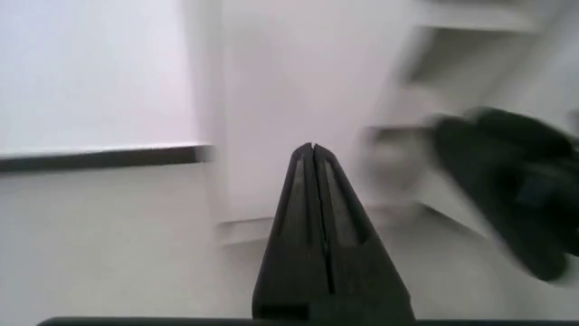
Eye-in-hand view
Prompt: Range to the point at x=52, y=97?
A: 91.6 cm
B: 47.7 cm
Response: B

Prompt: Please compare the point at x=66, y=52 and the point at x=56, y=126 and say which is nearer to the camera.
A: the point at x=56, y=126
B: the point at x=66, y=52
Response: B

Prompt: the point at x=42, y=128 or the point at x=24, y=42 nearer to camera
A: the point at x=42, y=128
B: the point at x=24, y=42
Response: B

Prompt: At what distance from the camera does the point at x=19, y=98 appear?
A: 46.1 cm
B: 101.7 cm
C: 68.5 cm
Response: A

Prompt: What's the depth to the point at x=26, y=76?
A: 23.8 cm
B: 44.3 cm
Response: B

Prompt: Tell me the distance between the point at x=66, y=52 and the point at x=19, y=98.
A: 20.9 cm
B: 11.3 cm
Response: B

